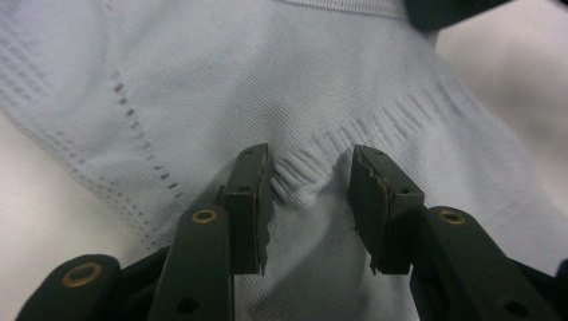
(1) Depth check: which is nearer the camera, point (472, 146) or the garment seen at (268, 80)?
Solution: The nearer one is the garment seen at (268, 80).
